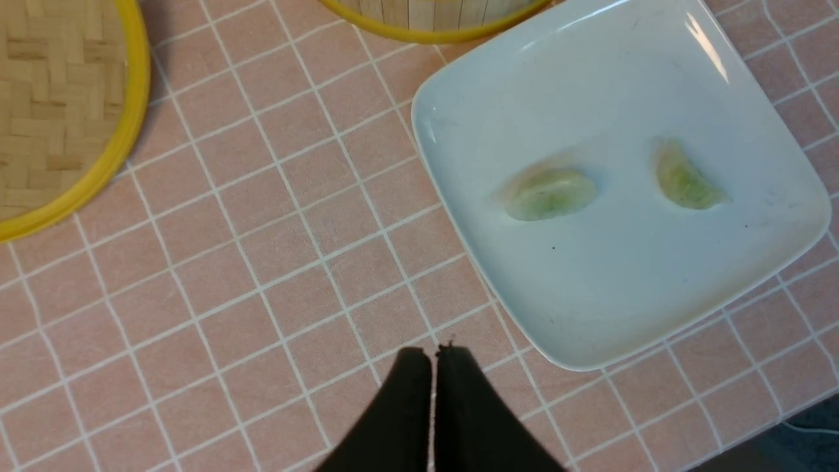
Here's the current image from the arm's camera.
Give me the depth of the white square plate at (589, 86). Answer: 17.1 inches
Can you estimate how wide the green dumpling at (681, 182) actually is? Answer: 1.1 inches
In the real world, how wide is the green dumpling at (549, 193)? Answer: 1.3 inches
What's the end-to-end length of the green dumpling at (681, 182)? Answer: 2.0 inches
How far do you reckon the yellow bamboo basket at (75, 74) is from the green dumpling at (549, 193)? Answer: 13.4 inches
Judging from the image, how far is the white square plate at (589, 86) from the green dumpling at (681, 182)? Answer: 3.7 inches
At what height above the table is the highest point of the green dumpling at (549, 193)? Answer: 1.1 inches
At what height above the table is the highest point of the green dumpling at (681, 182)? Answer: 1.1 inches
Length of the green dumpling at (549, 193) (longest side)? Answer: 2.4 inches
